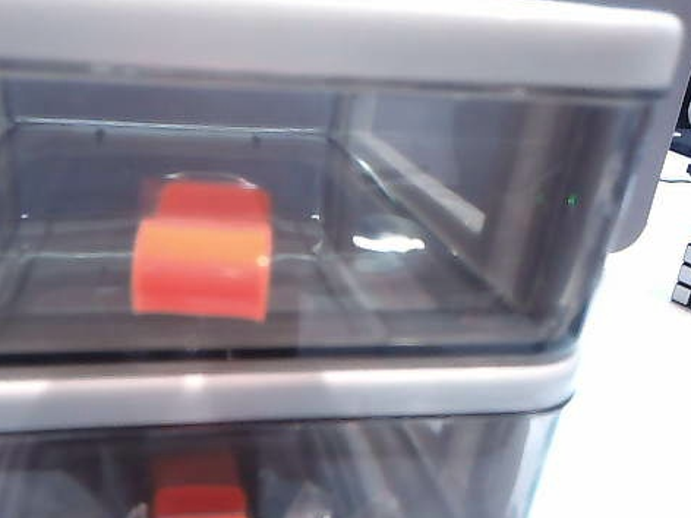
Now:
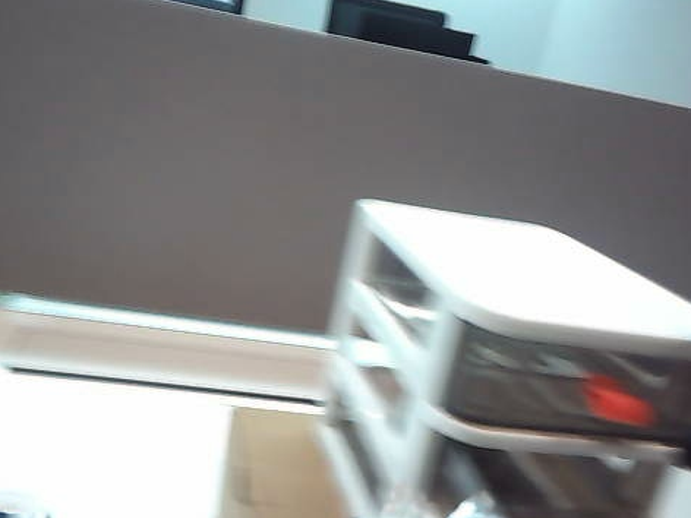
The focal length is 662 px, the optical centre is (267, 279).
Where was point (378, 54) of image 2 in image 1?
out of view
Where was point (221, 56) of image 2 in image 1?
out of view
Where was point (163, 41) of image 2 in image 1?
out of view
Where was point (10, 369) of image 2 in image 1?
out of view
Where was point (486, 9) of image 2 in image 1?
out of view
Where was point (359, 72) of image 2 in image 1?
out of view
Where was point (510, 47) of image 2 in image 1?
out of view
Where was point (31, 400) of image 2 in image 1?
out of view
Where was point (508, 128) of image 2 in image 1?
out of view
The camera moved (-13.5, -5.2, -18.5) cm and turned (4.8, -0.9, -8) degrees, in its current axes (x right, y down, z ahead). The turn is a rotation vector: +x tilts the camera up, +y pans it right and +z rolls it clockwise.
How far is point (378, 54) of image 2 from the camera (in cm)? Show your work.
Same point in image 1: out of view, so can't triangulate
Depth by eye ≈ 68.1 cm
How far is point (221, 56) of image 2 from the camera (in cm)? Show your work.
Same point in image 1: out of view, so can't triangulate
Depth by eye ≈ 67.0 cm
